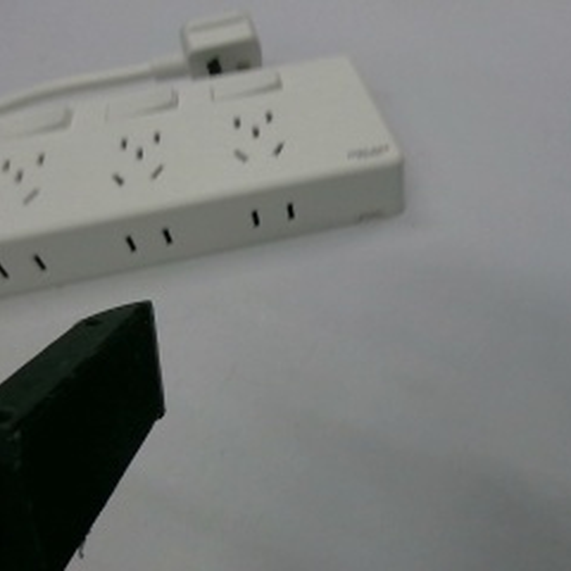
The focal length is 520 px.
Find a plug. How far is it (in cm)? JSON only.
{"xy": [220, 39], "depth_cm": 23.8}
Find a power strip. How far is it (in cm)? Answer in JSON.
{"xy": [51, 196], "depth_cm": 17.8}
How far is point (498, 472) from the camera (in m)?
0.129
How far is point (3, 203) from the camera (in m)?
0.177
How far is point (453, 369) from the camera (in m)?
0.150
